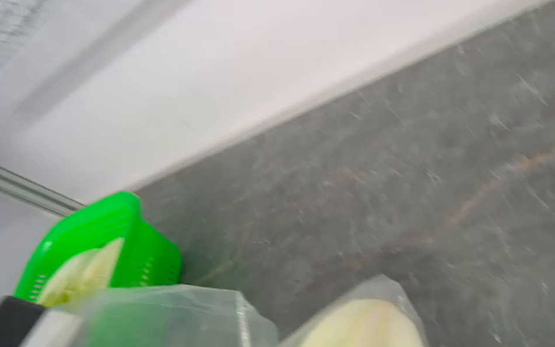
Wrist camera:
depth order pixel [0, 198] vs pixel [536, 158] - farther ... pixel [0, 198]
closest between pixel [157, 264] and pixel [47, 171] ... pixel [157, 264]
depth reading for pixel [438, 123] (cm) ... 36
pixel [451, 80] observed depth (cm) ... 37
estimated 3D distance, pixel [451, 80] to pixel [157, 264] (cm) ... 38
lens-to-pixel [365, 125] distance (cm) ... 42
direct distance pixel [536, 158]–pixel [0, 198] (cm) ... 88
estimated 3D distance, pixel [365, 125] to pixel [47, 171] (cm) ... 63
